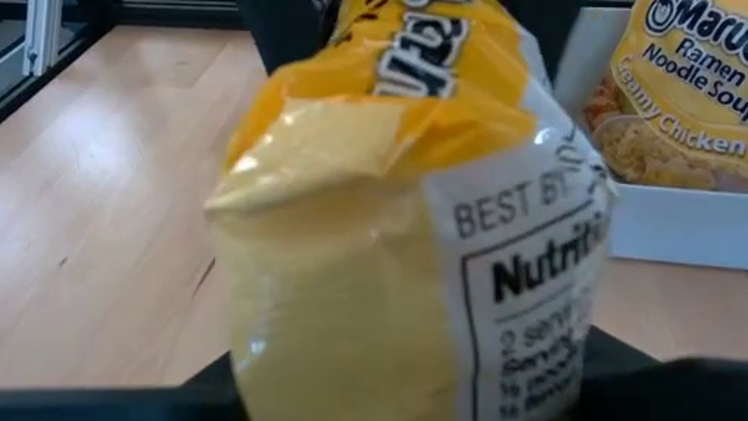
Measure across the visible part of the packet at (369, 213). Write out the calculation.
Real size ≈ 4.8 cm
Endpoints: (206, 213), (610, 213)
Size in the image = 610 − 206 = 404 px
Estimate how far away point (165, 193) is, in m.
0.317
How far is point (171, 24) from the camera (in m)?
0.499
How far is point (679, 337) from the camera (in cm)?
22.7
